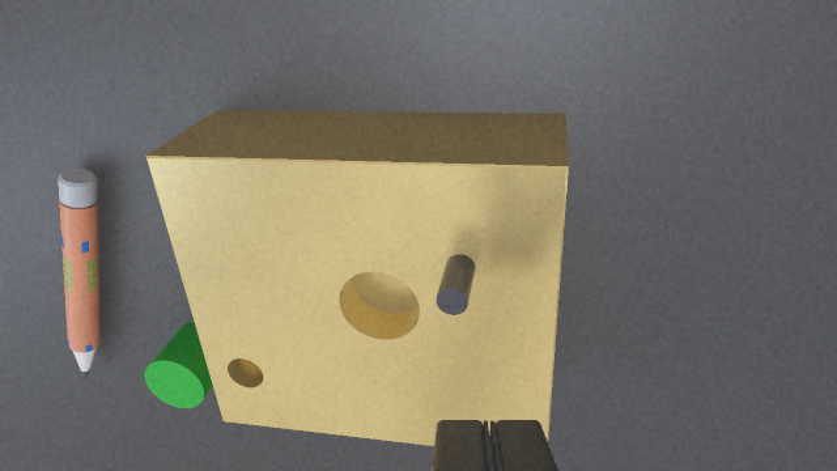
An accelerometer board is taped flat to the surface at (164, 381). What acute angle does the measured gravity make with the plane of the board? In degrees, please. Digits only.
90
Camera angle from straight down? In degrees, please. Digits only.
32
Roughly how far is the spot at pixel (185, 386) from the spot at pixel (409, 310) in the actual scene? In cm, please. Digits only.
10.3
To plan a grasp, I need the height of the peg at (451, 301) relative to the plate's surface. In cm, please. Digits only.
1.6
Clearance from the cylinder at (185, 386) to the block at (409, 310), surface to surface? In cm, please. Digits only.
1.7
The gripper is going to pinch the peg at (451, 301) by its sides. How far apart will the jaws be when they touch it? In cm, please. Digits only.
0.8
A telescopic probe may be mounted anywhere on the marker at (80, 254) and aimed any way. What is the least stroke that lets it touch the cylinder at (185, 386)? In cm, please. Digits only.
3.2
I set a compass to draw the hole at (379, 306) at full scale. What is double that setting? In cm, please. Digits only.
2.4
